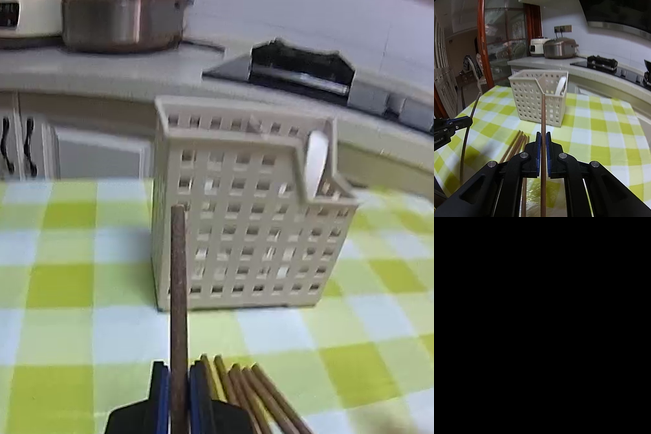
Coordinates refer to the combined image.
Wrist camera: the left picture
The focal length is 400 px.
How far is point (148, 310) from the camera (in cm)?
31.7
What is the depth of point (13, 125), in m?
0.748
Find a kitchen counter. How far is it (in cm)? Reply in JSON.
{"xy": [63, 64], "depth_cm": 69.6}
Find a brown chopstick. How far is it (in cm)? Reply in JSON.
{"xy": [177, 292], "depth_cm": 14.9}
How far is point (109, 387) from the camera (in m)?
0.257
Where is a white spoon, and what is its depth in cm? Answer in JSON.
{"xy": [318, 161], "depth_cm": 30.2}
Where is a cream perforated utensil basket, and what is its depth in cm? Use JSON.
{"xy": [244, 214], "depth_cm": 26.3}
